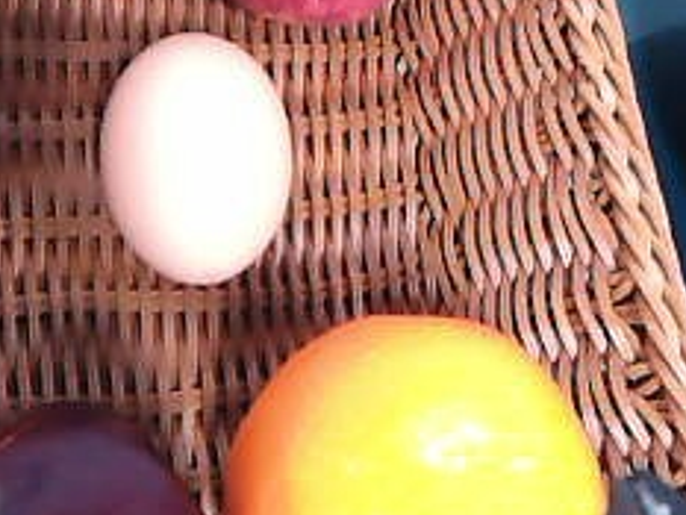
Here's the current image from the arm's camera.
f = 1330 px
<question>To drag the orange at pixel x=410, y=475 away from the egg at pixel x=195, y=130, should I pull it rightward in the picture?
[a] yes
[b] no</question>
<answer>a</answer>
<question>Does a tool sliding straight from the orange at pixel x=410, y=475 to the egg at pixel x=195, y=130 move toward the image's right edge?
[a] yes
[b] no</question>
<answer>b</answer>
